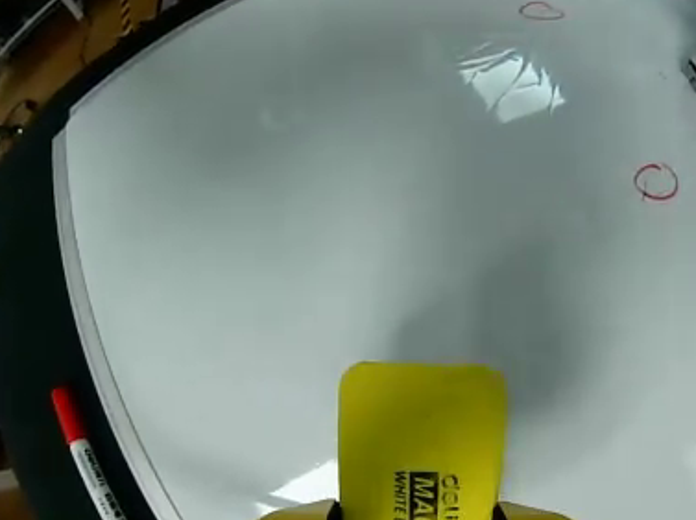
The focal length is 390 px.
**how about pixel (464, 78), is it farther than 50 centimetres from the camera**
No.

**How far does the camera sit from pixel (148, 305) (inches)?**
8.0

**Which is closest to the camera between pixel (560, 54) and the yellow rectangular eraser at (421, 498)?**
yellow rectangular eraser at (421, 498)

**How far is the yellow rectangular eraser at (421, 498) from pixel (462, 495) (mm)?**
11

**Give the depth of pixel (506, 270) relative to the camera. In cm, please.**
18.1

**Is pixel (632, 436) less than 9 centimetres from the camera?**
No.

